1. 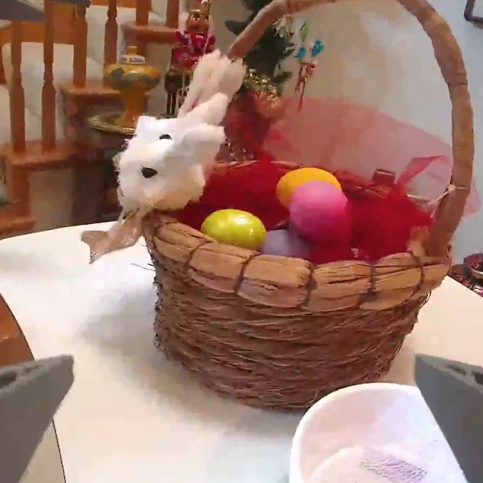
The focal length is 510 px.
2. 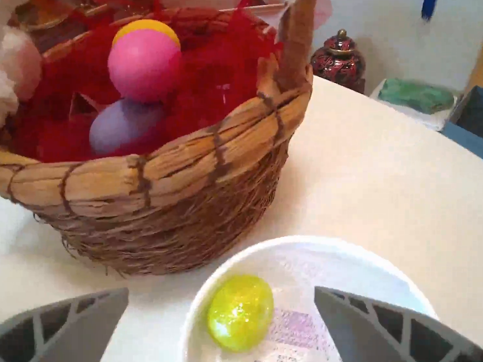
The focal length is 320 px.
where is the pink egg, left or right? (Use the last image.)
Left.
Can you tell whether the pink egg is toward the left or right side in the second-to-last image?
Right.
